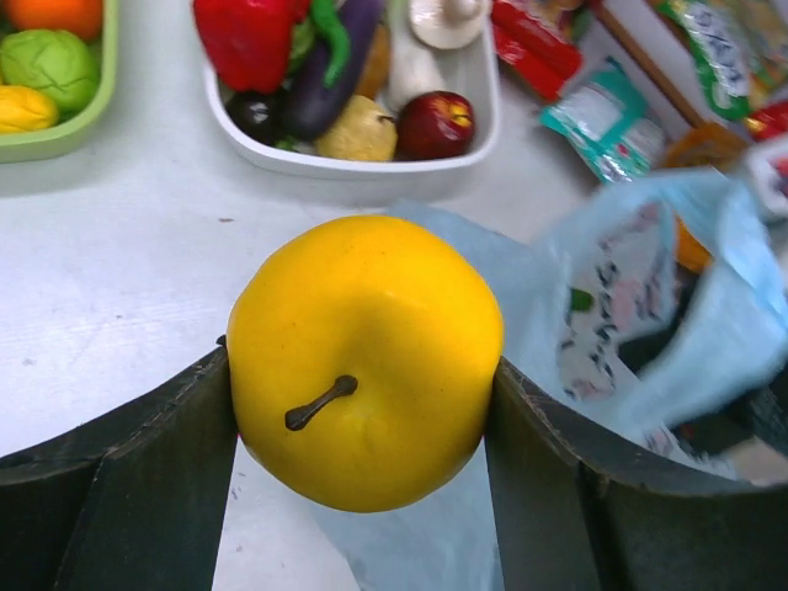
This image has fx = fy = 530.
Once the picture is rotated 180 degrees, which would have the smaller top-origin y pixel value, the yellow pear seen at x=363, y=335 or the red apple?
(A) the red apple (B) the yellow pear
B
If image x increased to the left instead, would the x of the eggplant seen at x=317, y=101 minus the x of the red apple be positive or negative?
(A) positive (B) negative
A
Going straight to the eggplant from the red apple, does the wrist move toward the image's left or right side?
(A) left (B) right
A
If the robot turned its wrist camera as little as possible so that the light-blue grocery bag seen at x=719, y=369 ended up dead centre, would it turn right or left?
(A) right (B) left
A
